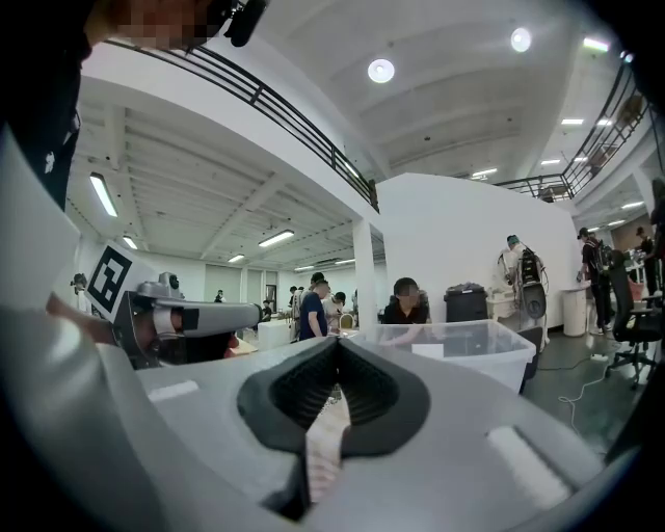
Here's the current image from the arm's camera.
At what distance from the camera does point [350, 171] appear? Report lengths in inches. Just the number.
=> 119.0
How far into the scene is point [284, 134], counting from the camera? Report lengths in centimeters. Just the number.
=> 139.1
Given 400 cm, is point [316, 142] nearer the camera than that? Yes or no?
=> yes
